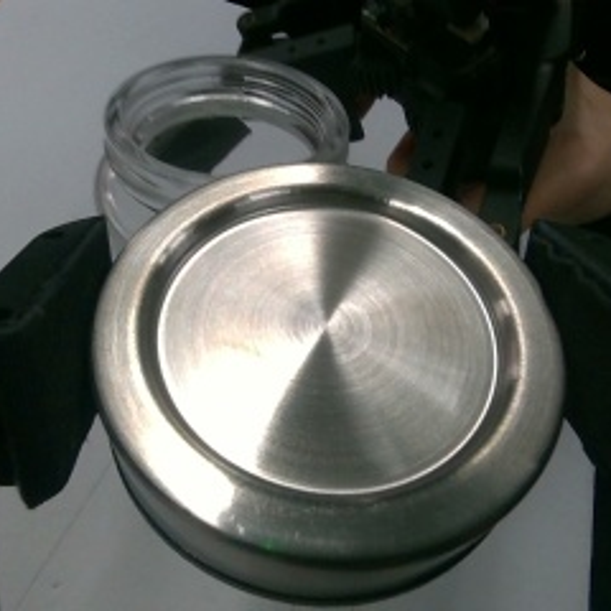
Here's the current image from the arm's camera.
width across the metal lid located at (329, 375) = 67 mm
